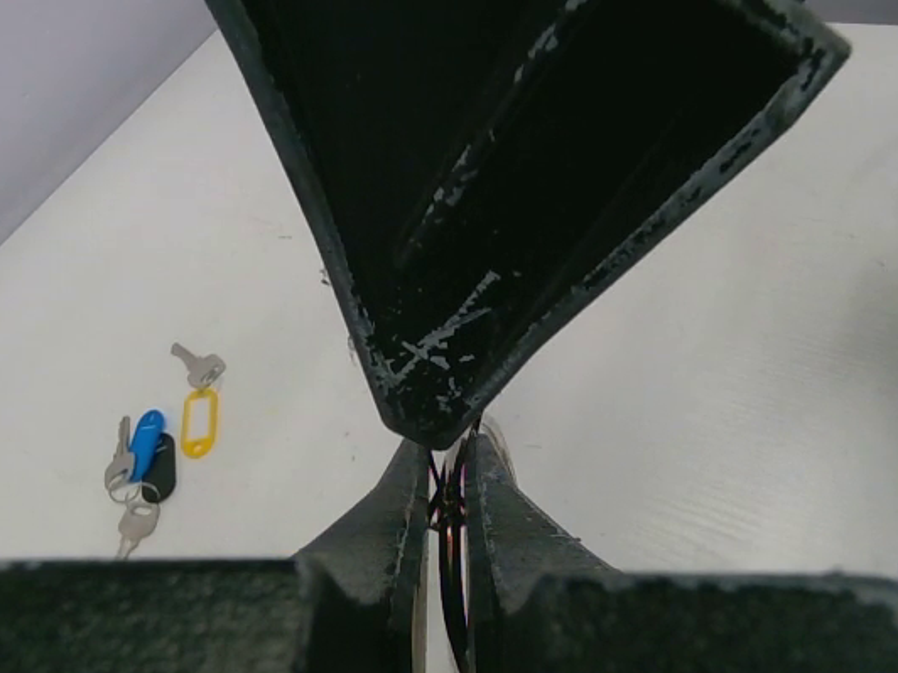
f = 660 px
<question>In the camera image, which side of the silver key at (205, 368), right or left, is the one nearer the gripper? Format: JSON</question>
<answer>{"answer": "right"}</answer>
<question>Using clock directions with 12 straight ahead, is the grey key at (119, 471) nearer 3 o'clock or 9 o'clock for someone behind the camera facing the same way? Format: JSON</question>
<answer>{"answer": "9 o'clock"}</answer>
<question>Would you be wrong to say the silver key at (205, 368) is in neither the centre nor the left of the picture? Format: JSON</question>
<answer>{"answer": "yes"}</answer>
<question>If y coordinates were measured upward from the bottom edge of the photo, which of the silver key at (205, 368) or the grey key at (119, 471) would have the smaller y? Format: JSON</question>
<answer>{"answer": "the grey key"}</answer>
